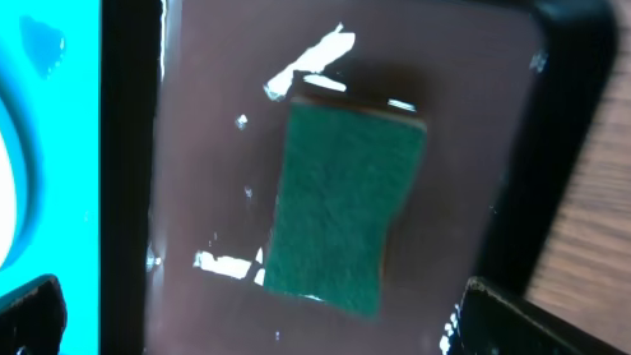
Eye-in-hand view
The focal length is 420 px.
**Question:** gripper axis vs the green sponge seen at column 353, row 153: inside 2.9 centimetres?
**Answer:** no

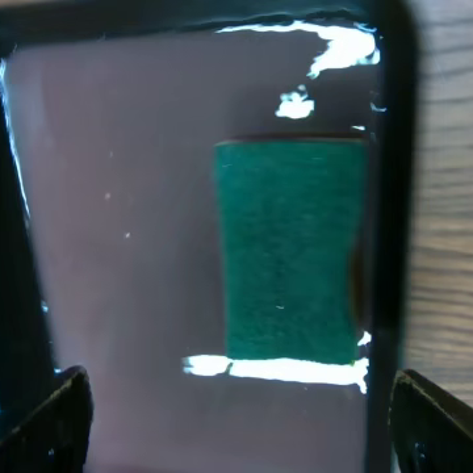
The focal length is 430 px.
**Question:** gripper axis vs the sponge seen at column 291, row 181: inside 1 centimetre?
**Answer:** no

